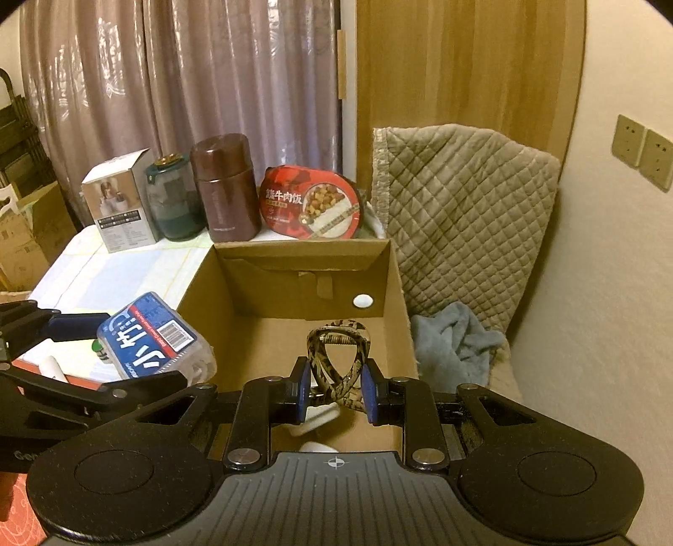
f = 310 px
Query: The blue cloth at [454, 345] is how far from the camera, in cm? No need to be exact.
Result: 61 centimetres
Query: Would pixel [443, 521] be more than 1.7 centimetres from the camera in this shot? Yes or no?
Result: yes
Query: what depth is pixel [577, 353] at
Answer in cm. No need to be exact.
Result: 56 centimetres
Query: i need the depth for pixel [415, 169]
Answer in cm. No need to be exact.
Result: 55 centimetres
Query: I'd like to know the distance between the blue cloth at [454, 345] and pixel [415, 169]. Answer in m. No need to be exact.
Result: 0.36 metres
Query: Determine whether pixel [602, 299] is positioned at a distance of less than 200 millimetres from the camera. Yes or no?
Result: no
